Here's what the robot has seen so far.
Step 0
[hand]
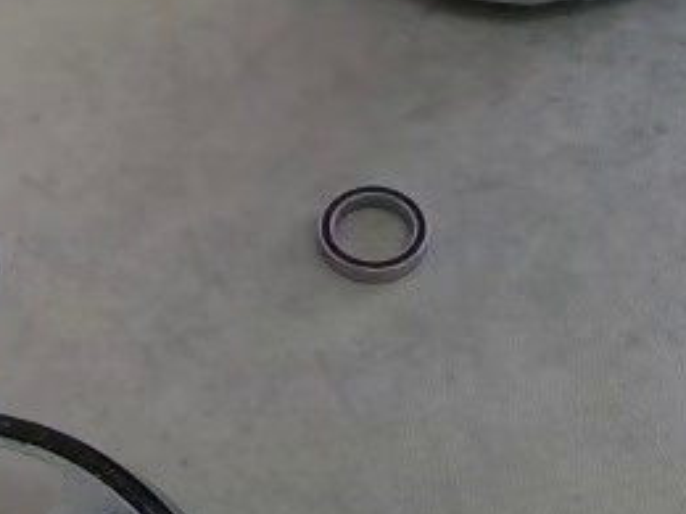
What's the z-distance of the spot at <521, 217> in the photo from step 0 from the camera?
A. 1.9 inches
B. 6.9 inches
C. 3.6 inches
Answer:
B. 6.9 inches
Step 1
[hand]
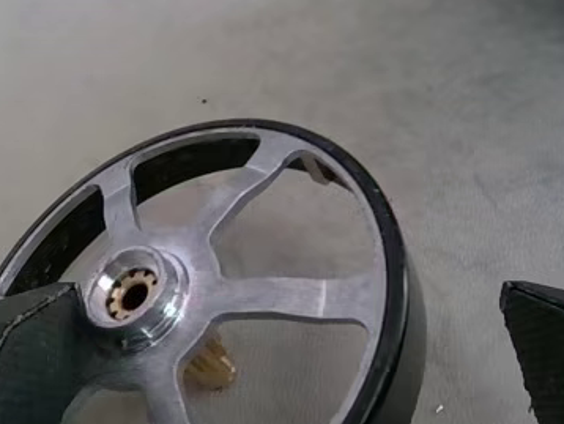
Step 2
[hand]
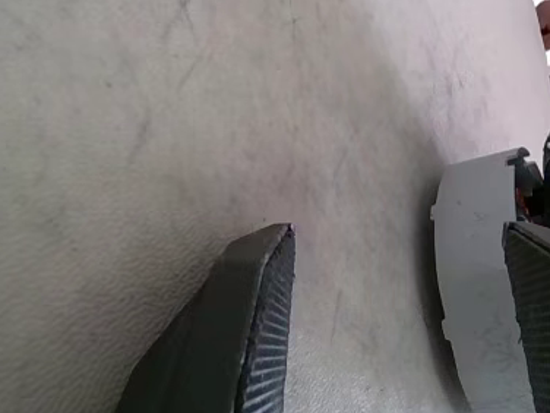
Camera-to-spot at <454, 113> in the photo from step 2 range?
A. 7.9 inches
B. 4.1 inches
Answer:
A. 7.9 inches
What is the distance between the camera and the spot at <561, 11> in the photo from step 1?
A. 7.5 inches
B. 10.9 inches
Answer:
A. 7.5 inches
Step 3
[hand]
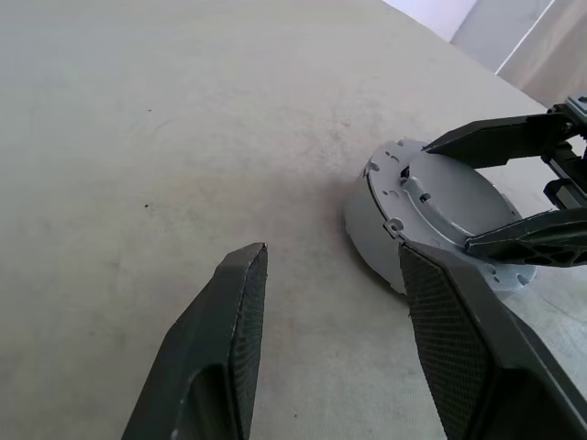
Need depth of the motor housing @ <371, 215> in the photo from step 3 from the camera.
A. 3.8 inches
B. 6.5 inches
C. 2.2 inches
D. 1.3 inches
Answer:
B. 6.5 inches
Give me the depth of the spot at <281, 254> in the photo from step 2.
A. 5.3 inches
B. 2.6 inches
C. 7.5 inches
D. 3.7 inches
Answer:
D. 3.7 inches
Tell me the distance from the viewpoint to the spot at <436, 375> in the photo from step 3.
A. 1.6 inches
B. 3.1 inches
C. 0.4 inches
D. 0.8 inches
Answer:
B. 3.1 inches
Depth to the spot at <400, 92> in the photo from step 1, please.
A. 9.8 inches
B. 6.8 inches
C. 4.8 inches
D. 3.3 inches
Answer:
B. 6.8 inches
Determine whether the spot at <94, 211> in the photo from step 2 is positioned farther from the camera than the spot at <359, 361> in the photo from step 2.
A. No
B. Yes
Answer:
A. No
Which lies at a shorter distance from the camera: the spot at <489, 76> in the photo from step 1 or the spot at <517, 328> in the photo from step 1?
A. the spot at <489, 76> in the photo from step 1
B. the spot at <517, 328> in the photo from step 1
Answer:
B. the spot at <517, 328> in the photo from step 1
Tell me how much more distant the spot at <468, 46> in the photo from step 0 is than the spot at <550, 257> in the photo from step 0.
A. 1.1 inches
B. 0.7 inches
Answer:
A. 1.1 inches
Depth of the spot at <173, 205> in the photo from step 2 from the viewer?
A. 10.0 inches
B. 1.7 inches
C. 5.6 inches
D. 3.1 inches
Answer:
D. 3.1 inches
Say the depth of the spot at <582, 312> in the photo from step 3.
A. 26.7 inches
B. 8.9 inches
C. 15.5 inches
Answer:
B. 8.9 inches
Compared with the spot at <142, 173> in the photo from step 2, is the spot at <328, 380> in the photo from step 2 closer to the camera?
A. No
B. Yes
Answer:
A. No
